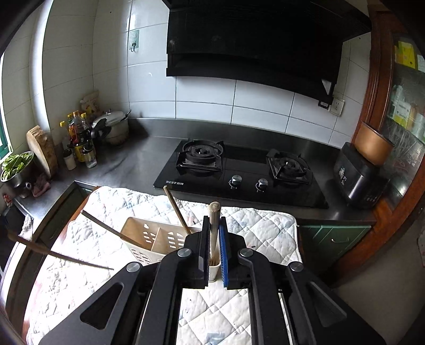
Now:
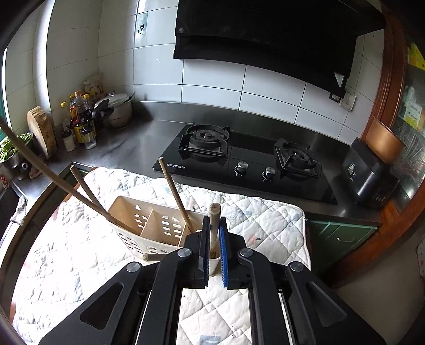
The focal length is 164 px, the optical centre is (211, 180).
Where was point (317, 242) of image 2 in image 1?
[310, 245]
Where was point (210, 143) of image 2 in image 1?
[205, 159]
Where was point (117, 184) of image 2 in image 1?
[121, 202]
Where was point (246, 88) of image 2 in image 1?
[238, 102]
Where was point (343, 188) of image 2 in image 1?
[335, 191]
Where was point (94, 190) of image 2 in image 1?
[100, 209]
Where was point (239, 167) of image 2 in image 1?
[233, 181]
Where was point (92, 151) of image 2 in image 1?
[93, 169]
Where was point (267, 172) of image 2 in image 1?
[260, 184]
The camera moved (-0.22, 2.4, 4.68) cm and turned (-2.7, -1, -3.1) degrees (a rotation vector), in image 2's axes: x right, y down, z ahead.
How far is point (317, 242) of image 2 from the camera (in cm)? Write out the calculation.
Same point in image 1: (310, 245)
Lens distortion: too large to triangulate
Estimated depth ≈ 59.2 cm
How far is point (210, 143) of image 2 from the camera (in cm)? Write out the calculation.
Same point in image 1: (205, 159)
Lens distortion: small
Corrected for the turn = (205, 159) rotated by (2.7, 1, 3.1) degrees = (209, 151)
Disparity in y = 151 - 143 = 8 px, too small to triangulate
Estimated depth ≈ 66.6 cm
